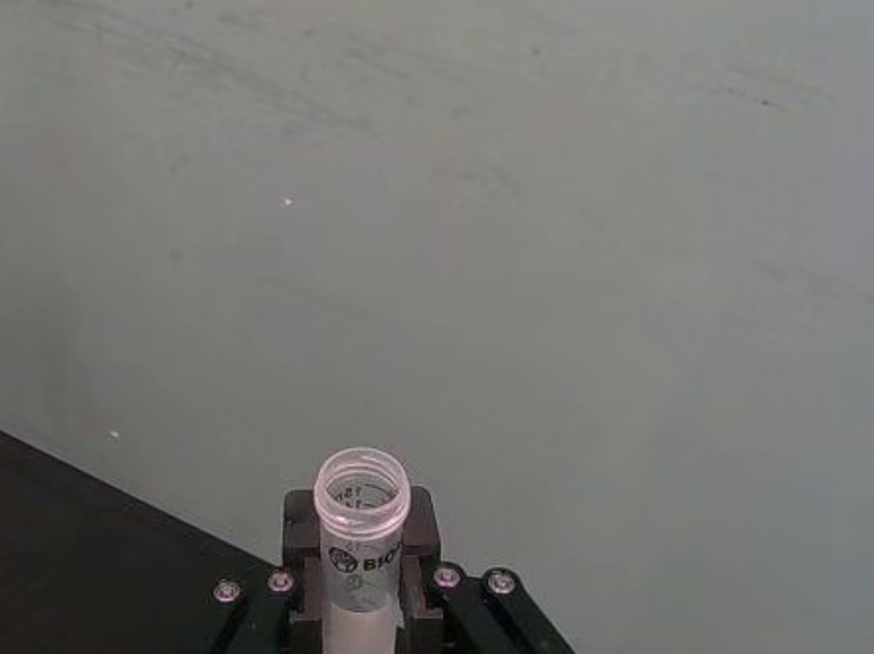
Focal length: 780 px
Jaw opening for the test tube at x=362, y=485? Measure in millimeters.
About 15 millimeters, judging by the image.
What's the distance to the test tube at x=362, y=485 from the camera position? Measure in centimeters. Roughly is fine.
15 centimeters, roughly.
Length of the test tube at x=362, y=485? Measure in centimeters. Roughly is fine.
Roughly 3 centimeters.
